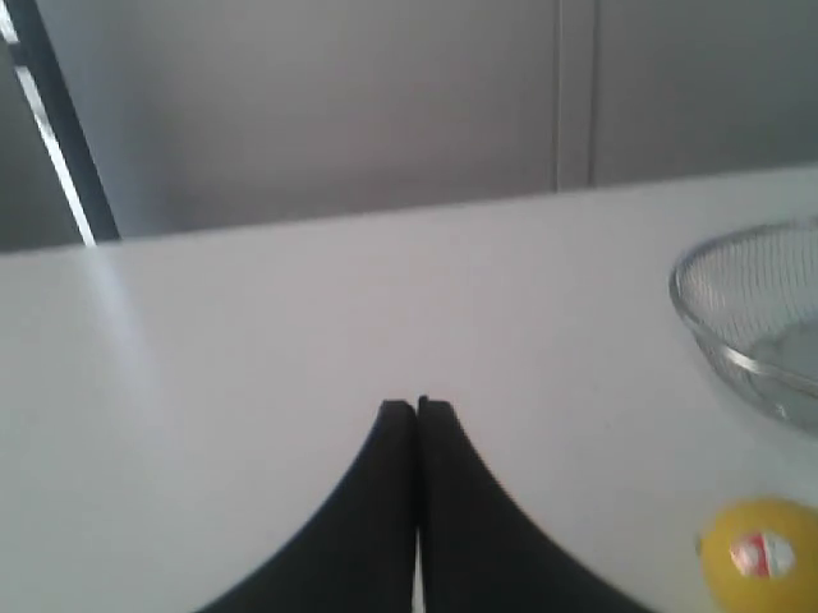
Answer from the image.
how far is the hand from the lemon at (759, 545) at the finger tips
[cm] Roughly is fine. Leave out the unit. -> 21
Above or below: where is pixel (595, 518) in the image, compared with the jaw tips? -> below
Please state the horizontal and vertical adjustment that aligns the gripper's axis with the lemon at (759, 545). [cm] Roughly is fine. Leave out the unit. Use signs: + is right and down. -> (14, 12)
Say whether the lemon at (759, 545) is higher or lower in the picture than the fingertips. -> lower
